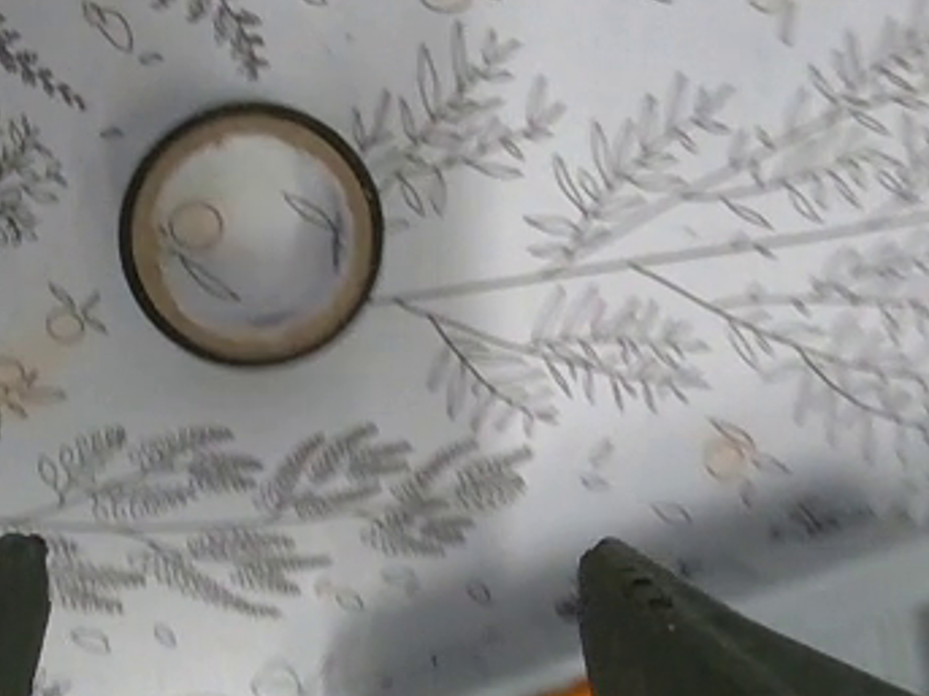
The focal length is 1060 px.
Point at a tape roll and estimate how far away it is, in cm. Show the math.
Pixel: (253, 212)
Endpoints: (120, 234), (380, 234)
Size in the image = 380 - 120 = 260 px
Physical size ≈ 4.2 cm
Distance from the camera = focal length × physical size / size in the image = 1060 × 4.2 / 260 = 17.1 cm
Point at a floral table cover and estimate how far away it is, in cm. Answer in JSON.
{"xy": [757, 90], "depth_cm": 18.2}
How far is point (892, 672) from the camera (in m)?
0.210
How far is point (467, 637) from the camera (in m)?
0.201
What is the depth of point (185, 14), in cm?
16.7
